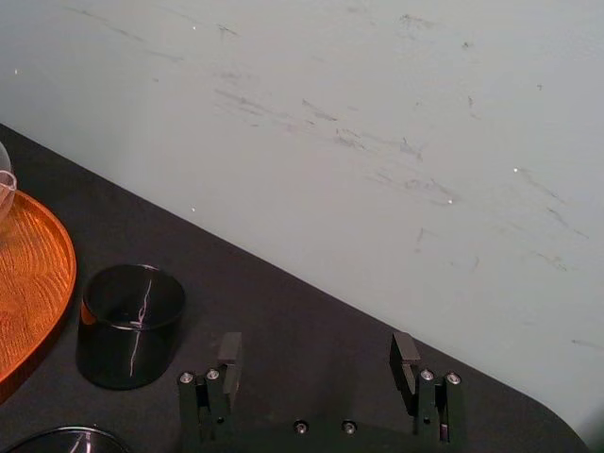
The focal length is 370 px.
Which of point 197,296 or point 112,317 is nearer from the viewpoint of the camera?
point 112,317

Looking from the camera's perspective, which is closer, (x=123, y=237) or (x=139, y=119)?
(x=123, y=237)

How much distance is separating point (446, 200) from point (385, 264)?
95 millimetres

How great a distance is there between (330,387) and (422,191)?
20.7cm

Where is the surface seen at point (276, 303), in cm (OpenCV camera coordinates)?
(-2.8, 7.4, 38.7)

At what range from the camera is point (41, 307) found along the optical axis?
0.28 m

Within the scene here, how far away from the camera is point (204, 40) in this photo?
0.39 m

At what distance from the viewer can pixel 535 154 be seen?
33.2 centimetres

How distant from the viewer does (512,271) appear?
37.2 cm

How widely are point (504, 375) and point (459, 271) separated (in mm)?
136

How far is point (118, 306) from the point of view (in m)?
0.28

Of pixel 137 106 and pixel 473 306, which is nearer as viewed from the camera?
pixel 473 306

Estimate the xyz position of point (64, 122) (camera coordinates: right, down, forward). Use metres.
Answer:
(-0.312, -0.143, 0.479)

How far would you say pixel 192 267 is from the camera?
386mm

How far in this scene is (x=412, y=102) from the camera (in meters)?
0.35

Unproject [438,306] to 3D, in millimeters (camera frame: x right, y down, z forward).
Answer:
(148, 82, 408)

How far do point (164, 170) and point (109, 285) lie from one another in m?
0.23

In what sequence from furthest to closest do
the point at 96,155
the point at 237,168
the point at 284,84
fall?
the point at 96,155
the point at 237,168
the point at 284,84

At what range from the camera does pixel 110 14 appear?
1.348 ft

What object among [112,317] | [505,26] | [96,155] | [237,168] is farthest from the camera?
[96,155]

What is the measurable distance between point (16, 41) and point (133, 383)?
0.47 meters

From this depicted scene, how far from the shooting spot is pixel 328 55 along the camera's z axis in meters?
0.36

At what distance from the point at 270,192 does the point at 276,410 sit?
0.23 meters
